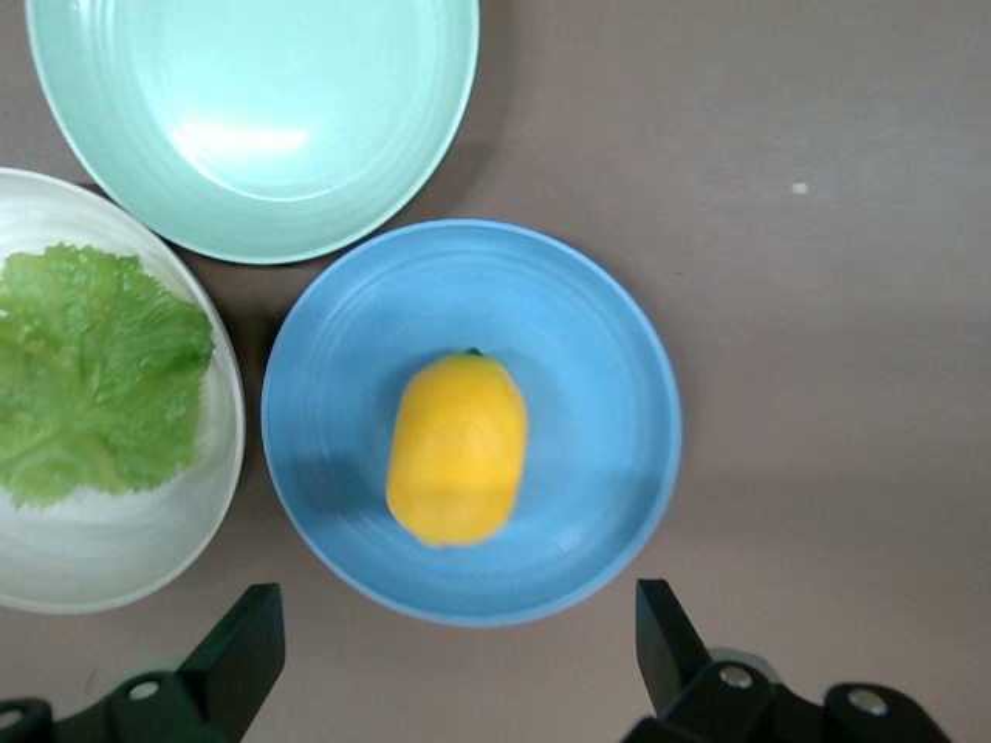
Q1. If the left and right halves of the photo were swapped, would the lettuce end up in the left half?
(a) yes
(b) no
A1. (b)

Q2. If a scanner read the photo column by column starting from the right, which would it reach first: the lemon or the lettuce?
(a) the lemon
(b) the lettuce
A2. (a)

